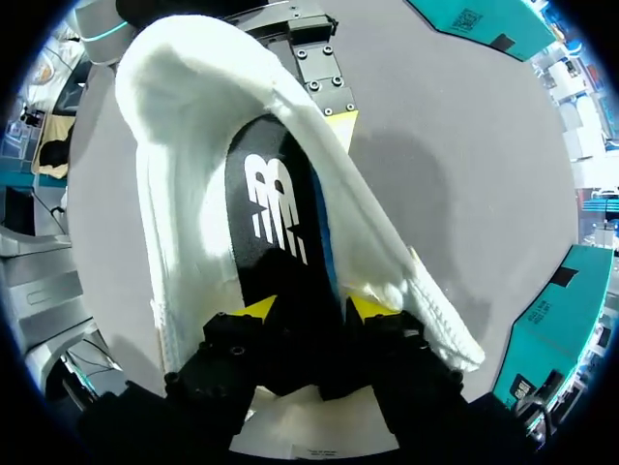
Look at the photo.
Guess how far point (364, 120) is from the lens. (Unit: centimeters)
14.4cm

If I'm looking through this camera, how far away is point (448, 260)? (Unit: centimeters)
14.7cm

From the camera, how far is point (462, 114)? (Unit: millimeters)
143mm

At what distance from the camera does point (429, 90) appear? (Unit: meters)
0.142m

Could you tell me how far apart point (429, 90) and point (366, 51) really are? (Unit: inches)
2.8in

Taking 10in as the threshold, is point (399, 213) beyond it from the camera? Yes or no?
no

